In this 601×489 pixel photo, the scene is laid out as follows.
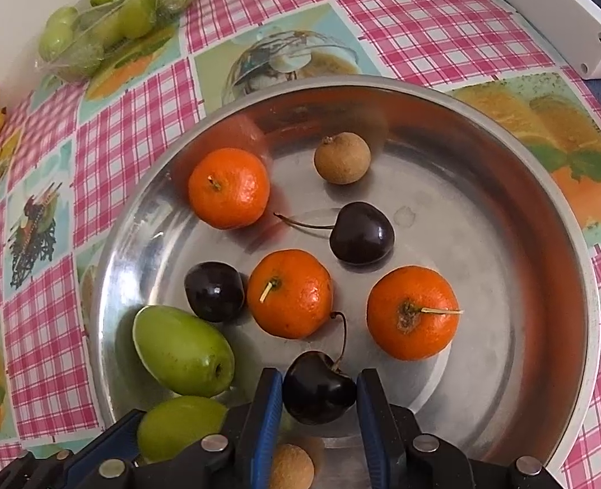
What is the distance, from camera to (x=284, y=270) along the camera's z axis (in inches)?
5.40

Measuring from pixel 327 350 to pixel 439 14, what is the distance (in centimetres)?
24.5

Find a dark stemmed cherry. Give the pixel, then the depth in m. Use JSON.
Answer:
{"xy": [316, 389], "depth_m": 0.112}

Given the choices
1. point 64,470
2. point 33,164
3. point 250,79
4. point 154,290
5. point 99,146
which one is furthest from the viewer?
point 33,164

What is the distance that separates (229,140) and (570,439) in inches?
8.21

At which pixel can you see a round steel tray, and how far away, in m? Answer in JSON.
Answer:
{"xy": [583, 295], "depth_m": 0.100}

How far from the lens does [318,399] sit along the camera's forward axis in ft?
0.37

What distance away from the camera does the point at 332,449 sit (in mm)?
137

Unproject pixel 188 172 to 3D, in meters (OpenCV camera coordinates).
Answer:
(-0.059, -0.039, 0.174)

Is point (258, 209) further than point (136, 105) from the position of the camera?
No

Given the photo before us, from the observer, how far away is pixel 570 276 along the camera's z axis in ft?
0.35

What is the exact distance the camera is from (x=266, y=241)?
176mm

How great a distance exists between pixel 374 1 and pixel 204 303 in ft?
0.82

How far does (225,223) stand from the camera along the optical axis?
0.16 m

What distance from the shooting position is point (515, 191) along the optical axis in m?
0.13

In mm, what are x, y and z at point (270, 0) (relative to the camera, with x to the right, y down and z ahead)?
(-28, -213, 243)

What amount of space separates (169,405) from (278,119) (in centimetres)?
14.6

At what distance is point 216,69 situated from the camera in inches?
8.99

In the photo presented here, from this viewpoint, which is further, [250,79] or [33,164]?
[33,164]
